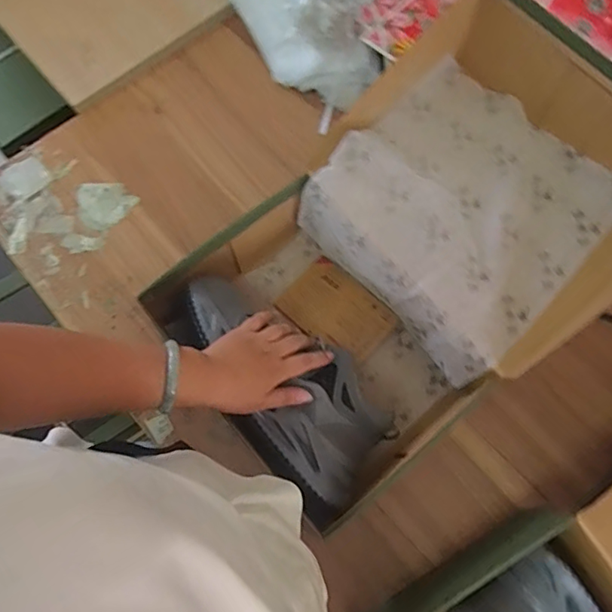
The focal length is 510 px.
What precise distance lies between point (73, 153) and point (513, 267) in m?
0.639

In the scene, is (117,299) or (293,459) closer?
(293,459)

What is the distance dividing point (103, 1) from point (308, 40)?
0.577m

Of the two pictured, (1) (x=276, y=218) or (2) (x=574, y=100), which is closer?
(2) (x=574, y=100)

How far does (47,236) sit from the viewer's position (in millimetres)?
720

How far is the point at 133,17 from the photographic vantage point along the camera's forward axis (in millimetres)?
1100

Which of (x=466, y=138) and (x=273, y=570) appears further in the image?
(x=466, y=138)

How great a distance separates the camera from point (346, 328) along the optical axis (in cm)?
67.5

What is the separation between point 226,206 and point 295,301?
0.203 m

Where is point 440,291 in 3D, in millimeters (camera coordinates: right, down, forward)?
(145, -16, 551)

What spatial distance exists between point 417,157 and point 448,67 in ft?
0.408

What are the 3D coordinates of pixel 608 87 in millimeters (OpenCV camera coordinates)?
(303, -219, 512)

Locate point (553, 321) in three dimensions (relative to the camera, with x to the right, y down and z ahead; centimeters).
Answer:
(25.8, 1.6, 53.2)

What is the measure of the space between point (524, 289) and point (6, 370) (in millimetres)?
498

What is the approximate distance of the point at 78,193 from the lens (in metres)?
0.746

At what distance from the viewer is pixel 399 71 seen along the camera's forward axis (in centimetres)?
57.9

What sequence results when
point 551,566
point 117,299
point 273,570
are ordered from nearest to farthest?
1. point 273,570
2. point 551,566
3. point 117,299

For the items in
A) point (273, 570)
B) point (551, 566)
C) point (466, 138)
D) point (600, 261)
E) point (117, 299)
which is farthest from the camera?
point (117, 299)

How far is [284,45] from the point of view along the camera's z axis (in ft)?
2.529

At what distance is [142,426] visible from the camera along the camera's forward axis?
2.116 ft

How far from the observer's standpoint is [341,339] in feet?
2.207

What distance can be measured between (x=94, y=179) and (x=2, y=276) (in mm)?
339

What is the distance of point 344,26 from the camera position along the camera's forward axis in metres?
0.746
